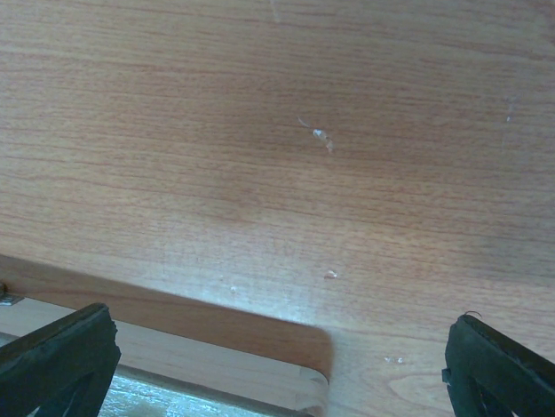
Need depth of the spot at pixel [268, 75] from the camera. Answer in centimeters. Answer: 10.8 cm
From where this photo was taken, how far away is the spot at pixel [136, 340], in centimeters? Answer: 13.1 cm
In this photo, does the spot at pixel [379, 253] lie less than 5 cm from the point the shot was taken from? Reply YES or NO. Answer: NO
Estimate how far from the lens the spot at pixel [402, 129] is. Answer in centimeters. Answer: 10.5 cm
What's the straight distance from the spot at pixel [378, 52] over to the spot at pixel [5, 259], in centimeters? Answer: 16.4 cm
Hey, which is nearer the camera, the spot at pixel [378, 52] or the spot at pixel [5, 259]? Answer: the spot at pixel [378, 52]
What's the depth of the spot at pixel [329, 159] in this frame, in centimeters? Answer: 11.1 cm
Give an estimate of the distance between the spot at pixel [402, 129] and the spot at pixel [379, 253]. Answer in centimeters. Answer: 4.0 cm
